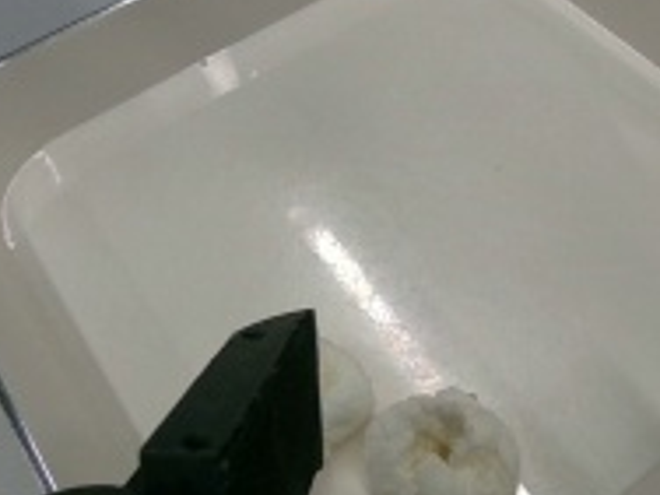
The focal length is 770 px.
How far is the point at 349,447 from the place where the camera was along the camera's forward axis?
0.125m

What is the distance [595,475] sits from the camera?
0.114 m

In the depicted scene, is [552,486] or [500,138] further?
[500,138]

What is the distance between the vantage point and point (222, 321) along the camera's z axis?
14.6cm

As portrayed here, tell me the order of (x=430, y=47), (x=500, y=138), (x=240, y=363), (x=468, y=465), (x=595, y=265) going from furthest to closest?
(x=430, y=47), (x=500, y=138), (x=595, y=265), (x=468, y=465), (x=240, y=363)

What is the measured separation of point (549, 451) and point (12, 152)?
12.7 cm

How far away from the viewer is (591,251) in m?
0.139

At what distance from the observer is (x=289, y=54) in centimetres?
18.7

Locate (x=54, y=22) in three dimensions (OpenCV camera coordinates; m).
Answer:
(-0.067, -0.056, 0.210)

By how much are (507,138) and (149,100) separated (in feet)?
0.270

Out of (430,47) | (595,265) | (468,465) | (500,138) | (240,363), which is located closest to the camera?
(240,363)

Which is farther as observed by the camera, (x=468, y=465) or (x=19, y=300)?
(x=19, y=300)

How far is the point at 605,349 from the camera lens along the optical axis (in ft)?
0.416

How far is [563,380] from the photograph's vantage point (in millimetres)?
125

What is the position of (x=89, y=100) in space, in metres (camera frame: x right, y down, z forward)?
(-0.051, -0.032, 0.183)

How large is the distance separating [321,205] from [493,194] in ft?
0.114

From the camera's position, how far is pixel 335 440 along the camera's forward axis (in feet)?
0.403

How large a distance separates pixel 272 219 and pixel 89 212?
0.039 m

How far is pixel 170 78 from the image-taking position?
0.617 feet

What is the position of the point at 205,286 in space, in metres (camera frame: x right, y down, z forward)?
(-0.023, 0.008, 0.152)

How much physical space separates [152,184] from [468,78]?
0.072 metres

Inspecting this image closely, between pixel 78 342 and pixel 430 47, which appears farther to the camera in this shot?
pixel 430 47

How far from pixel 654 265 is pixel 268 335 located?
82mm
